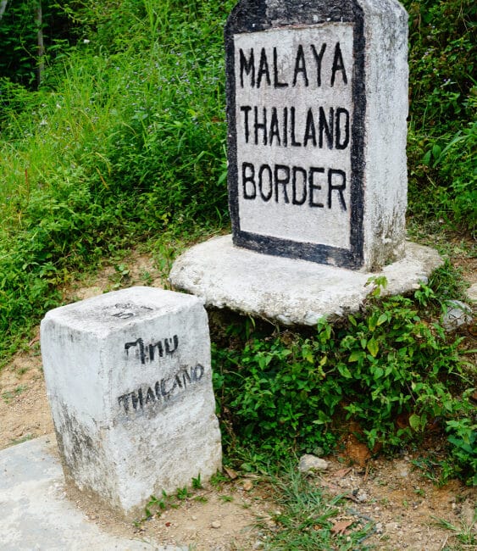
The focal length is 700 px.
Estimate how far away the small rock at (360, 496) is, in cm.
283.8
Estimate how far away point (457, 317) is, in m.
3.234
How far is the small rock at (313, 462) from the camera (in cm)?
296.5
